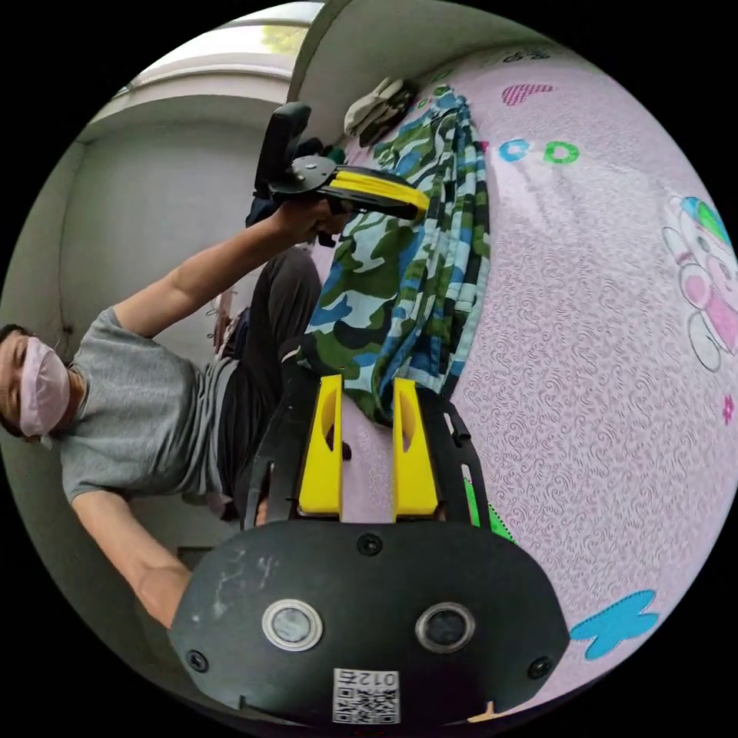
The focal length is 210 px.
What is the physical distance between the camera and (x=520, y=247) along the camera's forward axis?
0.154 metres

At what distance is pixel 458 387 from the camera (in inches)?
7.05
